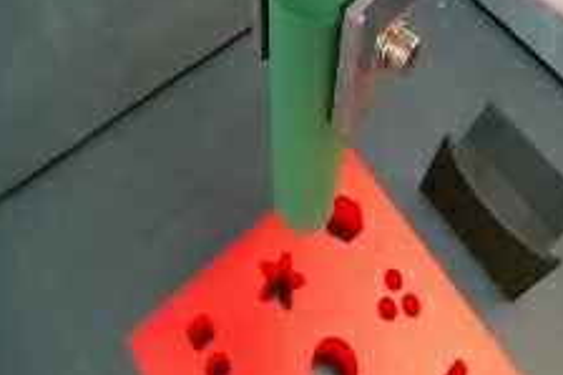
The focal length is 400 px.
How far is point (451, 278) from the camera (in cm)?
38.1
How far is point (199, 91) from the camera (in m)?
0.46
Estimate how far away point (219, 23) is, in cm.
47.6
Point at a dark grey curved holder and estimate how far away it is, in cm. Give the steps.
Pixel: (488, 215)
Endpoints: (461, 141), (558, 263)
Span in the image = sqrt((558 - 461)^2 + (263 - 141)^2) = 156 px
Physical span: about 14.8 cm
Depth = focal length * physical span / span in the image = 400 * 14.8 / 156 = 37.9 cm
